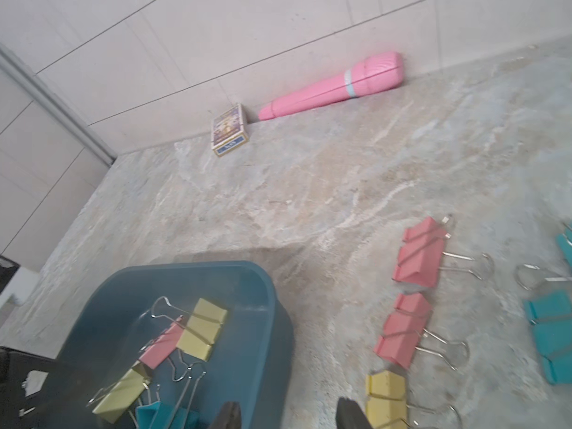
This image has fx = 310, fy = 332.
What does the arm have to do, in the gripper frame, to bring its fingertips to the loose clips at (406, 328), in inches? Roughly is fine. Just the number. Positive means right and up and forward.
[+3, -3, +5]
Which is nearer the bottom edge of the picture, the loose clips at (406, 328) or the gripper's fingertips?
the gripper's fingertips
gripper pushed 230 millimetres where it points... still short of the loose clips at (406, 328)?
no
